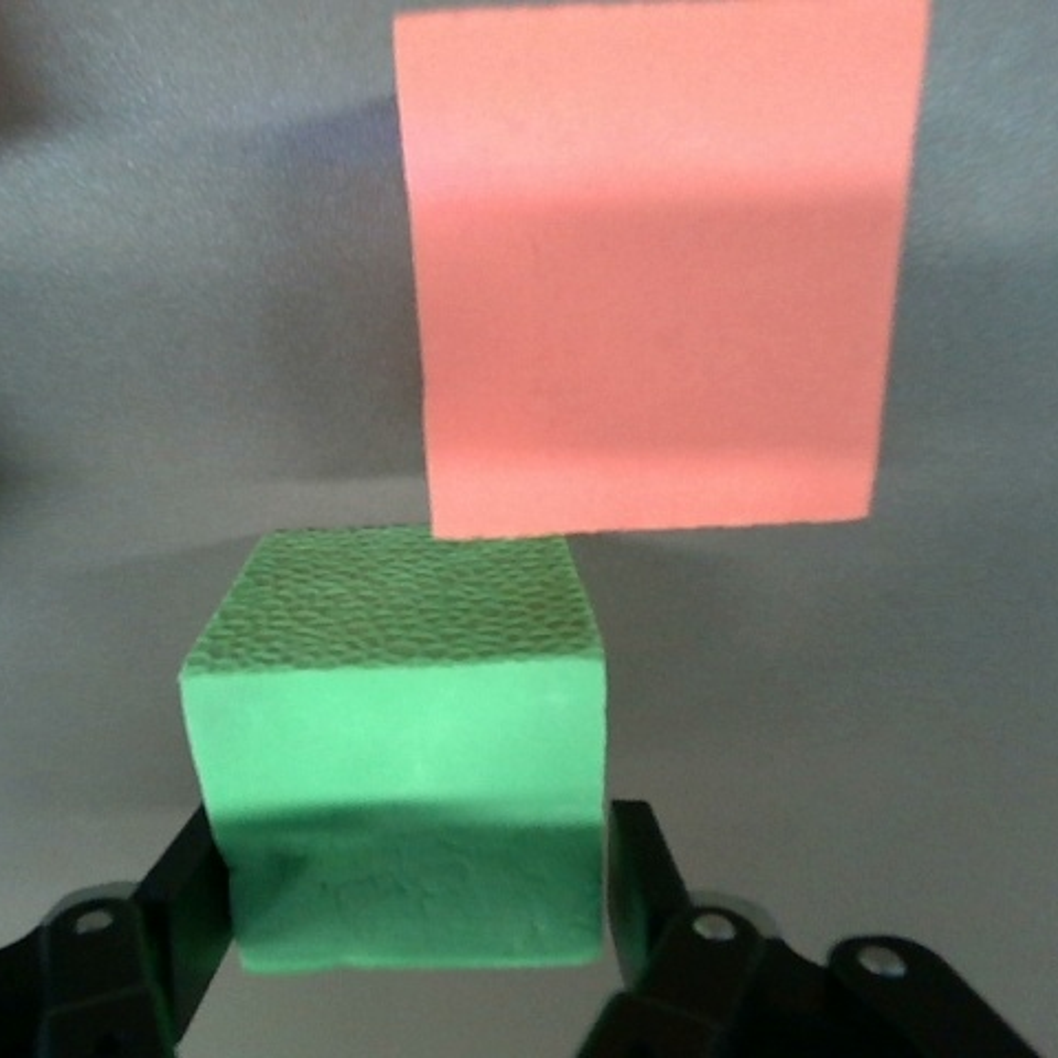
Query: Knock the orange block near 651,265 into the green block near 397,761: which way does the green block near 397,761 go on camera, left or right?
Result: left
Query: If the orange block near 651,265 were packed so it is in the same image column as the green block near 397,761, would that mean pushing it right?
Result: no
